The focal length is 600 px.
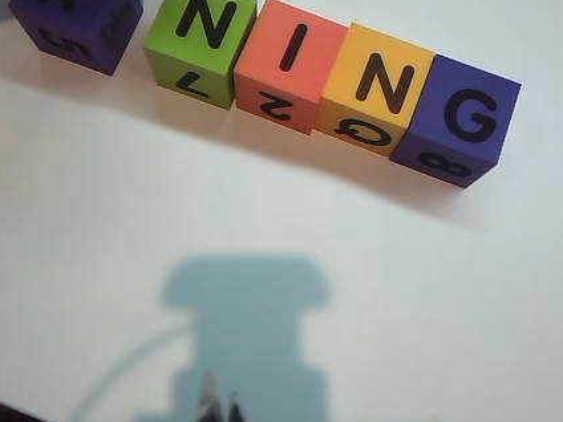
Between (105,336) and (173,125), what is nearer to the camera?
(105,336)

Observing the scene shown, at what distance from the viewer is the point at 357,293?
359 millimetres

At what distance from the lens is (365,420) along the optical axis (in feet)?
1.126

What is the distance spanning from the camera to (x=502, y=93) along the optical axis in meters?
0.337

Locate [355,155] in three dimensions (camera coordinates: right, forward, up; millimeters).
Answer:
(46, 378, 35)

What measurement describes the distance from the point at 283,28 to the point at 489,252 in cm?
18.2

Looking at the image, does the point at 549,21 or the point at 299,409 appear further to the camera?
the point at 549,21

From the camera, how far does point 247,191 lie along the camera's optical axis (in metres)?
0.369

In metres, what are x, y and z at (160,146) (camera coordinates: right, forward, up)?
(-0.075, 0.373, 0.040)

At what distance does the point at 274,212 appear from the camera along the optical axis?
0.367m

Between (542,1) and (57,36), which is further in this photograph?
(542,1)

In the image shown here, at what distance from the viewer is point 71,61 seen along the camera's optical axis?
381 millimetres

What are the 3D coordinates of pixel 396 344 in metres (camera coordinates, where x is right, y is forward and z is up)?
(0.066, 0.353, -0.077)

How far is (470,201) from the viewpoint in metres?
0.375

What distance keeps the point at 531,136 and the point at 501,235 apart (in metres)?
0.070

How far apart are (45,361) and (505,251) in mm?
275

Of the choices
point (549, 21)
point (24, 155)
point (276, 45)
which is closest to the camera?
point (276, 45)

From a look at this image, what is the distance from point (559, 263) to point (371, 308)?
0.119 metres

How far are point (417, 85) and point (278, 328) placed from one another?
160 millimetres

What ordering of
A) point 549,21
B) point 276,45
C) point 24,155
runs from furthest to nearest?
point 549,21 > point 24,155 > point 276,45

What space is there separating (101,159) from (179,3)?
106 millimetres

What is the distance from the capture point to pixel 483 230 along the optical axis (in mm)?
371

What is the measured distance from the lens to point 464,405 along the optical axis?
1.141ft
